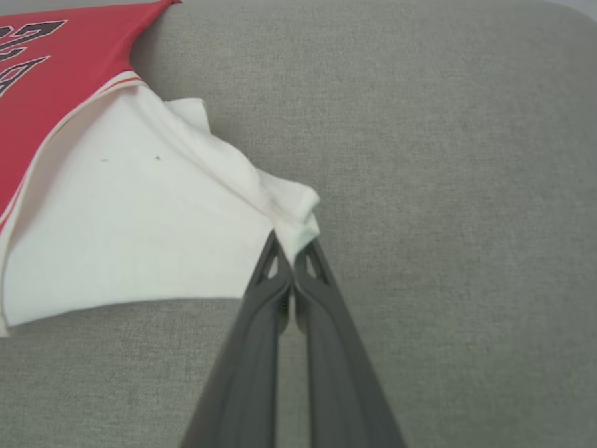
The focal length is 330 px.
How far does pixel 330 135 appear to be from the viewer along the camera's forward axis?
0.683 feet

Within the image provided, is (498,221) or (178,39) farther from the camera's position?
(178,39)

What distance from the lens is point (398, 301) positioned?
0.566 feet

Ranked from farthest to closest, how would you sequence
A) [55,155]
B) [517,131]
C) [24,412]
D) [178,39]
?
[178,39]
[517,131]
[55,155]
[24,412]

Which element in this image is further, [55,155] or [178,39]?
[178,39]

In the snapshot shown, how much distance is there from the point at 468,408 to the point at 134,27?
33.2 centimetres

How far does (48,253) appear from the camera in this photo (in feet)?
0.547

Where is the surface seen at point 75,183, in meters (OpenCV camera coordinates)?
(-0.128, -0.023, 0.179)

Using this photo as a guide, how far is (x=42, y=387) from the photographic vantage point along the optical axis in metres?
0.157

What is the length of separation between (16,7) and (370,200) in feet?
1.922

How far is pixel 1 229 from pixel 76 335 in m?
0.072

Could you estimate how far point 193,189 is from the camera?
0.167 m

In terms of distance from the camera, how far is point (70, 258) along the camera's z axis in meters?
0.167

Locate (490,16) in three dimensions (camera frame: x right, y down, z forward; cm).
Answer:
(16.0, -17.4, 26.5)

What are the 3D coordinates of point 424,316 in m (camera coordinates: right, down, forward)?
(0.065, 0.048, 0.170)

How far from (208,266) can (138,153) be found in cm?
7.7

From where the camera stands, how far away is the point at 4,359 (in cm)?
16.1

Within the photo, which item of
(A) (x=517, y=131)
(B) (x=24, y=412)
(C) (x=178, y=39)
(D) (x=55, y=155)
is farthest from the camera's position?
(C) (x=178, y=39)

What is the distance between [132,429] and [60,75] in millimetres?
236

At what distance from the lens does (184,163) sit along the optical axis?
170 millimetres

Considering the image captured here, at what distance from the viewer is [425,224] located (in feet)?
0.615

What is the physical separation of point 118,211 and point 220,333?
0.085 meters
